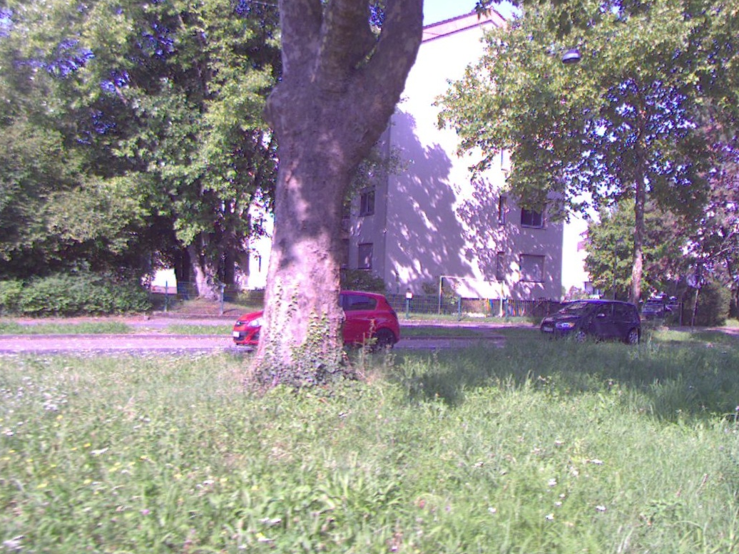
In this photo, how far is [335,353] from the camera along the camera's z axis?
659 centimetres

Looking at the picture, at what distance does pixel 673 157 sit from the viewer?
3127cm

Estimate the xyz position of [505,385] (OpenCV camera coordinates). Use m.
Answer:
(1.45, 1.11, 7.35)

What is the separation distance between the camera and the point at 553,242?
3826 centimetres

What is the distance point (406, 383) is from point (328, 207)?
1.91 m

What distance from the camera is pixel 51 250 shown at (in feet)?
78.4

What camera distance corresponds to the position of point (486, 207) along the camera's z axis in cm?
3631

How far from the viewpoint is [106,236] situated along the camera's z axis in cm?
2639

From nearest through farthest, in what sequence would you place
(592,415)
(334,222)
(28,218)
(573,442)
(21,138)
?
1. (573,442)
2. (592,415)
3. (334,222)
4. (28,218)
5. (21,138)

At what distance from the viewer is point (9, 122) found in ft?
84.3

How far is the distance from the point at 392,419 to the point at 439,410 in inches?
31.3

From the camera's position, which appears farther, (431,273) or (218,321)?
(431,273)

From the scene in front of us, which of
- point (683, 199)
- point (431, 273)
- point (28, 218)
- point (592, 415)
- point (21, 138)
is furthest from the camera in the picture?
point (431, 273)

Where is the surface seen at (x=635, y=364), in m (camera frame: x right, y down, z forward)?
(3.66, 1.16, 9.39)

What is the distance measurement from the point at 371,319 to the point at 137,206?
39.8ft

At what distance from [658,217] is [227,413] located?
4576 cm

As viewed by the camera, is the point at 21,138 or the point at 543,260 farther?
the point at 543,260

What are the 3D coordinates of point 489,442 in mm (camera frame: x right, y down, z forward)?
(868, 1142, 4968)

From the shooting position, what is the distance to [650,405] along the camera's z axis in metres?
6.09

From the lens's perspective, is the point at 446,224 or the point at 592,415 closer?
the point at 592,415

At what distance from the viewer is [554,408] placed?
608 centimetres

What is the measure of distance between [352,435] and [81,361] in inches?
213

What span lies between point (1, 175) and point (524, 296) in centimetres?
2502
